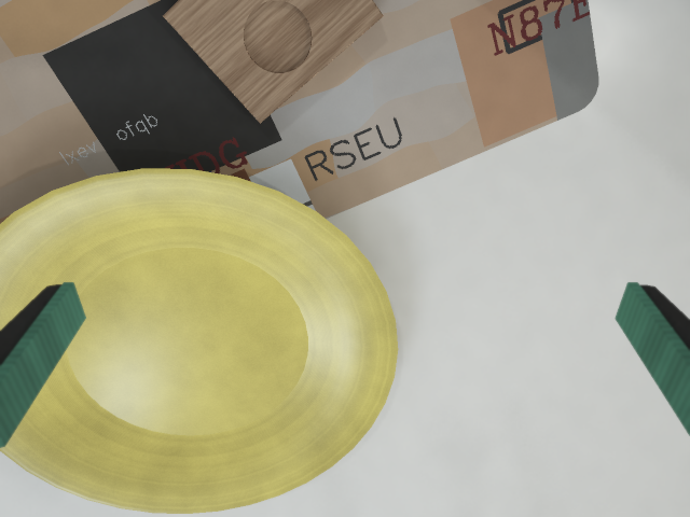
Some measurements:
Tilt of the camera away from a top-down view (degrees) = 30 deg
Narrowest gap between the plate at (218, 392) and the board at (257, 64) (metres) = 0.03 m
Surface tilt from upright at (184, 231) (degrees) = 72 deg
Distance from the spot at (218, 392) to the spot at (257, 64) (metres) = 0.21 m
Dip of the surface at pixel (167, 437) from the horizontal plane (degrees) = 15 deg
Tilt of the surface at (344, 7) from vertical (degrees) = 90 deg
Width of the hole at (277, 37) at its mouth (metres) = 0.03 m
